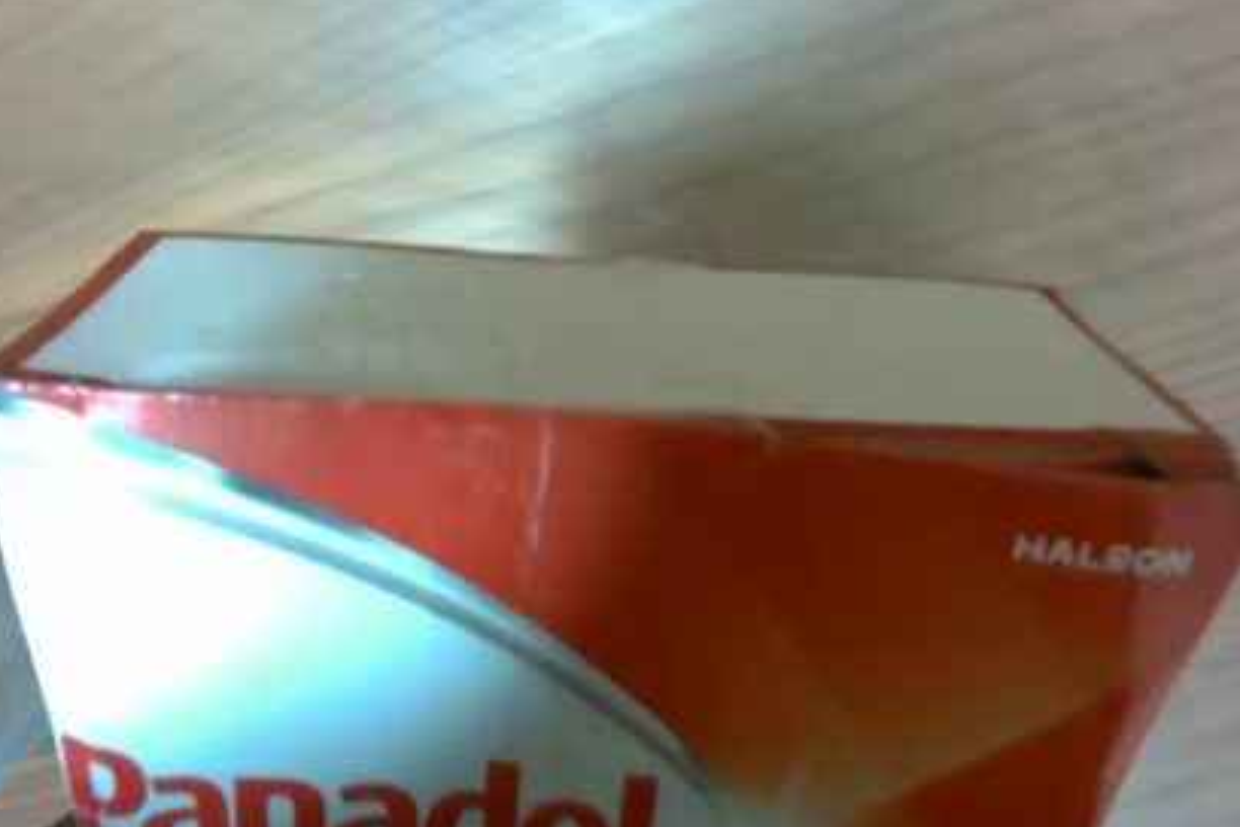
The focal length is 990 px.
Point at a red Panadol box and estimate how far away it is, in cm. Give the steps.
Pixel: (618, 600)
Endpoints: (21, 603), (1212, 613)
Span in pixels = √((1212 − 21)² + (613 − 603)²) = 1191 px
Real span ≈ 6.9 cm
Distance = focal length × real span / span in pixels = 990 × 6.9 / 1191 = 5.7 cm
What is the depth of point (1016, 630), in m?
0.057
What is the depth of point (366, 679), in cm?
5.8
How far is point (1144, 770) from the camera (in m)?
0.205
